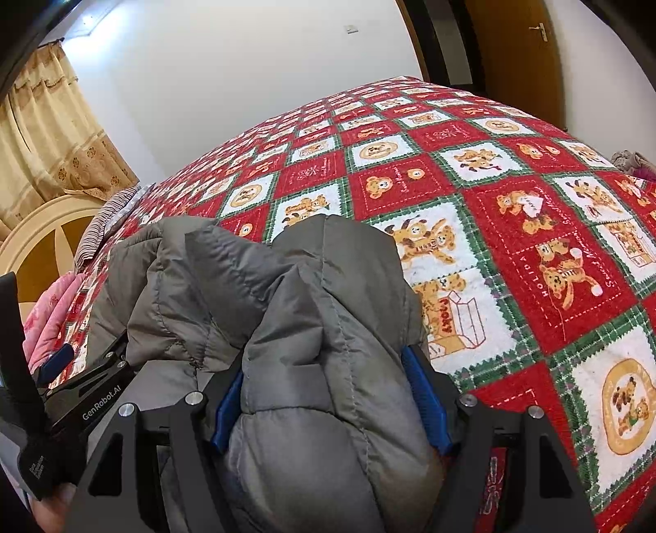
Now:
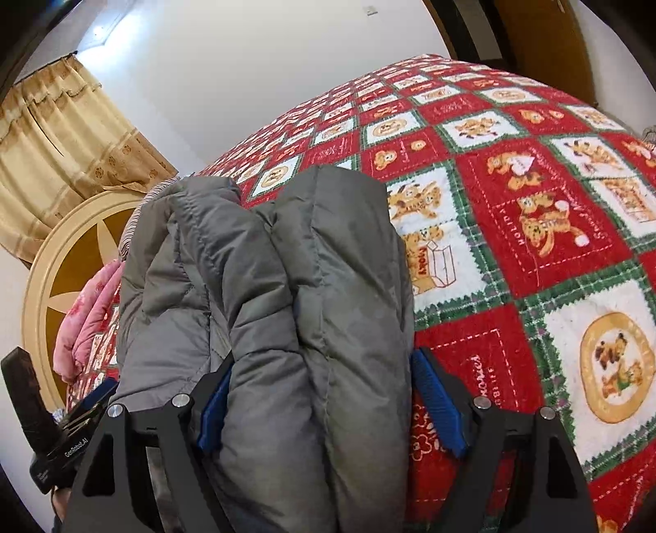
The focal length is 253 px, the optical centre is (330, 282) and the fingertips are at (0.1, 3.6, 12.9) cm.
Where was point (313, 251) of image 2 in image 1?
[333, 311]
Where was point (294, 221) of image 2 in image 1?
[305, 278]
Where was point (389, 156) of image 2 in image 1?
[384, 183]
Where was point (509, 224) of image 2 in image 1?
[531, 273]
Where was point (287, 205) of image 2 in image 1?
[294, 258]
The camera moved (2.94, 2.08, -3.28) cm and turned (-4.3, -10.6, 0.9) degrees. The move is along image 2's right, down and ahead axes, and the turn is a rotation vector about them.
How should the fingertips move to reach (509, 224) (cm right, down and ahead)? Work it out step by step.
Match in image 1: (531, 273)
Lens distortion: too large to triangulate
Estimated depth ≈ 12.5 cm
Right of the camera ≈ 11.2 cm
Down from the camera ≈ -3.6 cm
Offset = (right, down, depth) - fingertips = (11.2, -3.6, 12.5) - (0.1, 3.6, 12.9) = (11.1, -7.2, -0.4) cm
Between the fingers? no
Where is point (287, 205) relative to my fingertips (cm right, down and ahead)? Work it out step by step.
Match in image 1: (294, 258)
Lens distortion: small
Without the rotation = (294, 258) rotated by (4.3, 10.6, -0.9) degrees = (340, 239)
Shift in x = 340 - 287 = 53 px
Pixels from centre = 340 - 330 = 10 px
Depth = (focal length · move right - pixels from centre · move ahead) / shift = (253 · 2.94 - 10 · (-3.28)) / 53 = (743.82 - (-32.8)) / 53 = 776.62 / 53 = 14.7 cm
Right of the camera ≈ -2.6 cm
Down from the camera ≈ -4.7 cm
Offset = (right, down, depth) - fingertips = (-2.6, -4.7, 14.7) - (0.1, 3.6, 12.9) = (-2.7, -8.3, 1.8) cm
Between the fingers? no
